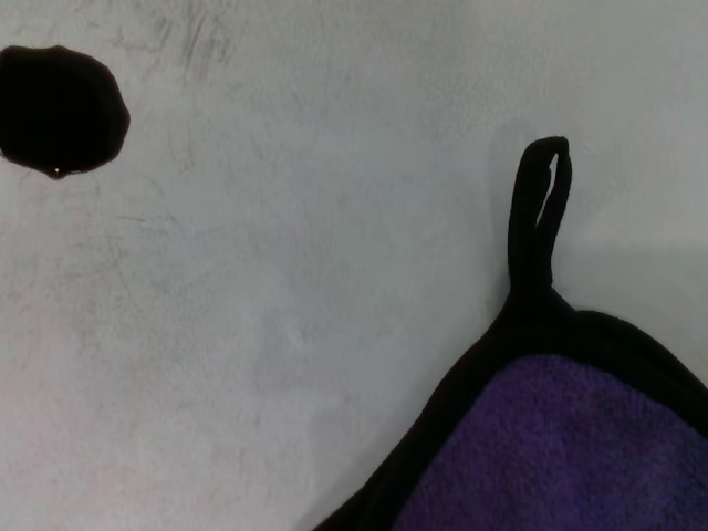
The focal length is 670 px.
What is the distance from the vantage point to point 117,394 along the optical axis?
0.19 meters

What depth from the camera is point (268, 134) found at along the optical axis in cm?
20.7

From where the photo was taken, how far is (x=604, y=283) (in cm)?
21.2

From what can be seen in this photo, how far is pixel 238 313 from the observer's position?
19.7 cm

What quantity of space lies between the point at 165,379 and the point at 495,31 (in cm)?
15.1

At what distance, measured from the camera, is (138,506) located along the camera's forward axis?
186 mm

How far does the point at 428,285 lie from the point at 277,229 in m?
0.05

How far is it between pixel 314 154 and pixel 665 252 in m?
0.12

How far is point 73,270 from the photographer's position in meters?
0.20

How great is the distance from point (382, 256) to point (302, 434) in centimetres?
5.8

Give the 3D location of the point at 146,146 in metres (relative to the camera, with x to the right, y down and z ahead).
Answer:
(-0.065, -0.036, 0.203)

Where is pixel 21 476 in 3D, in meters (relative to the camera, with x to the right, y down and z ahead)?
(-0.093, 0.057, 0.184)

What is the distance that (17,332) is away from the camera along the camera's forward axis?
7.50 inches

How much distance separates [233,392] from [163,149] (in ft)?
0.25

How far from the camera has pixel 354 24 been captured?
0.709ft

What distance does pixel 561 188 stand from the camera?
0.705 feet

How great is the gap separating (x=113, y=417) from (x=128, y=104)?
0.09 m

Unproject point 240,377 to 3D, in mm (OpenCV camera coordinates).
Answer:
(-35, 32, 194)
